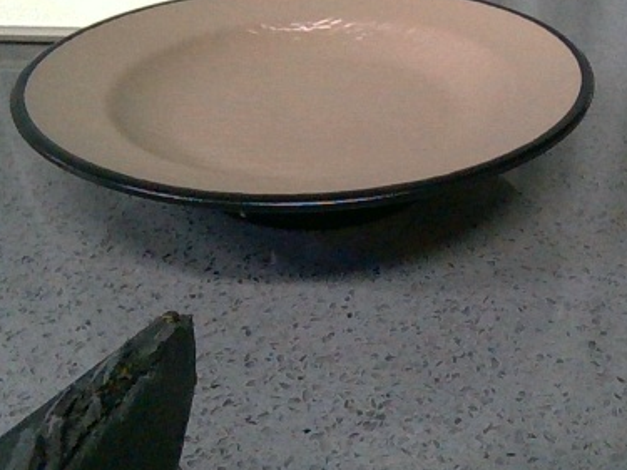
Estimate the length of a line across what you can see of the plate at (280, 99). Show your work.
Real size ≈ 20.4 cm
Edge pixels: (12, 114), (591, 84)
Size in the image = √((591 − 12)² + (114 − 84)²) = 580 px
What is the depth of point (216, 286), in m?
0.221
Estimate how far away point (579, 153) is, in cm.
30.6
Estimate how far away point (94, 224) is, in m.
0.251
